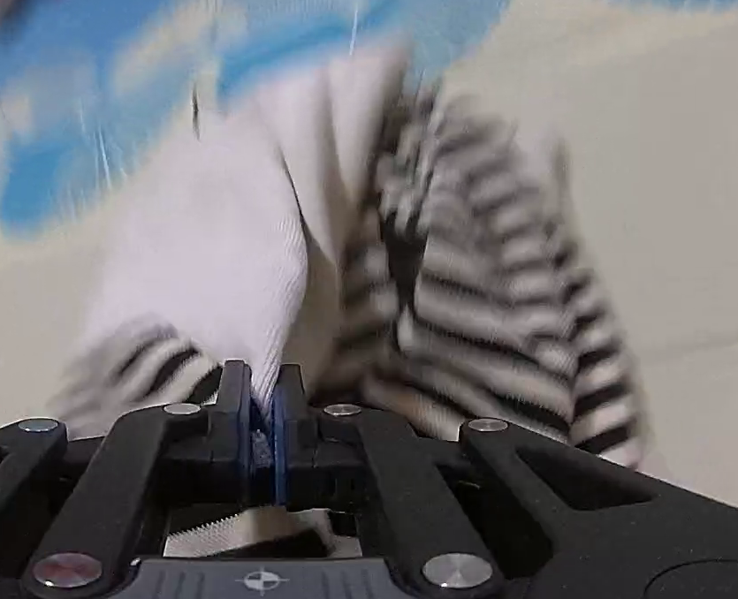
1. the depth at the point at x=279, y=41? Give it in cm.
Around 49.9 centimetres
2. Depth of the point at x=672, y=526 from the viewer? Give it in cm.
Around 6.7 centimetres
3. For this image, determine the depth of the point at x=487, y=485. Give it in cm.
Around 8.4 centimetres
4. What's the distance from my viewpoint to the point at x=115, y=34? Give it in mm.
Around 666 millimetres
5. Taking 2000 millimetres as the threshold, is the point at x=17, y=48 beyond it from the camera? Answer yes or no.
No
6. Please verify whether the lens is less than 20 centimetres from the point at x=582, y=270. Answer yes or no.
No
